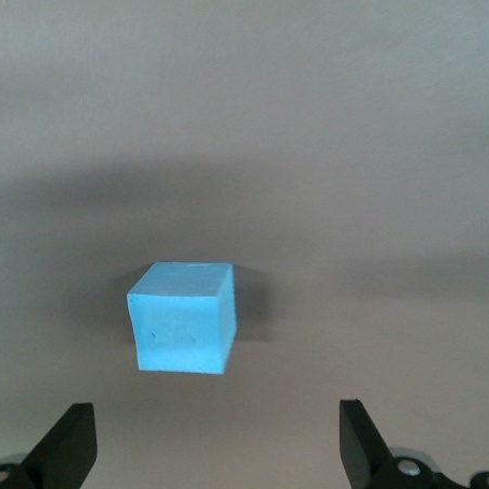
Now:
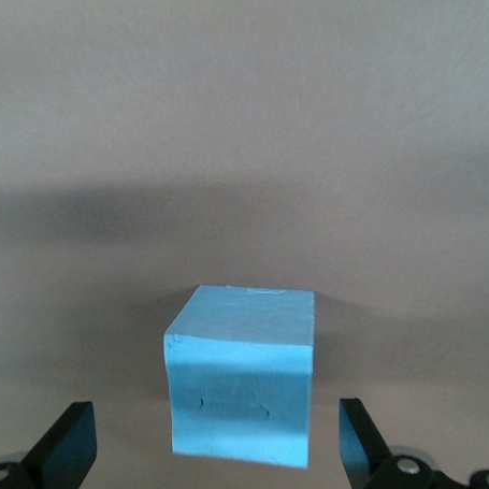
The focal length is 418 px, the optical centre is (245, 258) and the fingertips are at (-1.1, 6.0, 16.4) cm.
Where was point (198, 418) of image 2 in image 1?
[151, 346]
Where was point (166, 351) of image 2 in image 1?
[129, 304]
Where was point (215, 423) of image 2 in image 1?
[162, 349]
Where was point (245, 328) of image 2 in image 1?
[180, 288]
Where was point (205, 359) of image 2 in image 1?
[155, 308]
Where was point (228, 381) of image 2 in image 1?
[170, 322]
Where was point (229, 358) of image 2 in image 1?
[170, 307]
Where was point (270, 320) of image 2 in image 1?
[197, 283]
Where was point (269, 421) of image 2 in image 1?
[197, 346]
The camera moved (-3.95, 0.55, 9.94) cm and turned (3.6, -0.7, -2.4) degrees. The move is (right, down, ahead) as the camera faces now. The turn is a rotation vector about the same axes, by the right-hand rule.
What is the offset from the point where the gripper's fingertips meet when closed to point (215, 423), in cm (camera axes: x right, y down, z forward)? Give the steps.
In image 1: (162, 349)
Lens distortion: small
Without the rotation = (162, 349) rotated by (-3.6, 0.7, 2.4) degrees = (162, 373)
Parallax in x = 162 - 215 = -53 px
Pixels from centre = 162 - 245 = -83 px
Depth = (focal length * move right - pixels from centre * move ahead) / parallax = (418 * (-3.95) - (-83) * 9.94) / (-53) = (-1651.1 - (-825.02)) / (-53) = -826.08 / (-53) = 15.6 cm
Right of the camera = (x - centre x) * depth / focal length = (215 - 245) * 15.6 / 418 = -1.1 cm
Down from the camera = (y - centre y) * depth / focal length = (423 - 258) * 15.6 / 418 = 6.2 cm
From the fingertips = (right, down, depth) - fingertips = (-1.1, 6.2, 15.6) - (-1.1, 6.0, 16.4) = (0.0, 0.2, -0.8) cm
Is that point where the fingertips would close? yes
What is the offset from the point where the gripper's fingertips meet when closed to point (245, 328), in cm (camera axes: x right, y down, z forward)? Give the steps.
In image 1: (180, 288)
Lens distortion: small
Without the rotation = (180, 288) rotated by (-3.6, 0.7, 2.4) degrees = (183, 312)
Parallax in x = 183 - 245 = -62 px
Pixels from centre = 183 - 245 = -62 px
Depth = (focal length * move right - pixels from centre * move ahead) / parallax = (418 * (-3.95) - (-62) * 9.94) / (-62) = (-1651.1 - (-616.28)) / (-62) = -1034.82 / (-62) = 16.7 cm
Right of the camera = (x - centre x) * depth / focal length = (245 - 245) * 16.7 / 418 = 0.0 cm
Down from the camera = (y - centre y) * depth / focal length = (328 - 258) * 16.7 / 418 = 2.8 cm
From the fingertips = (right, down, depth) - fingertips = (0.0, 2.8, 16.7) - (-1.1, 6.0, 16.4) = (1.1, -3.2, 0.3) cm
Is that point where the fingertips would close? no
